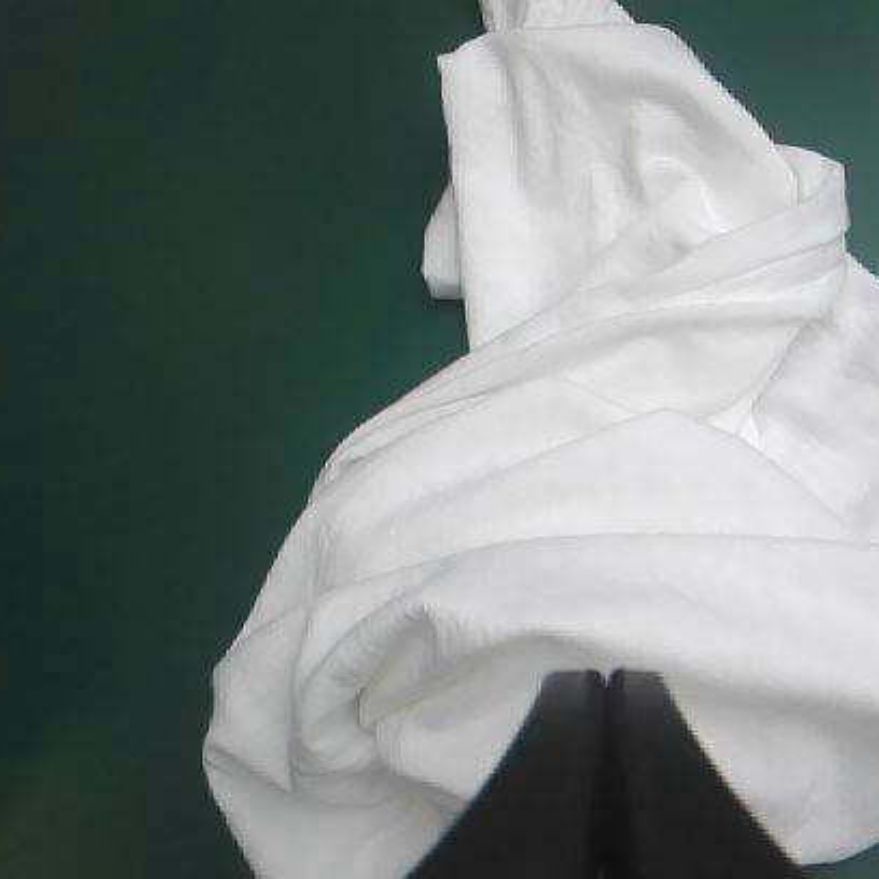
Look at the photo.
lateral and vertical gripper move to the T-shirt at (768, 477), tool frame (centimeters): right 5, down 4
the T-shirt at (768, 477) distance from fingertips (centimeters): 19
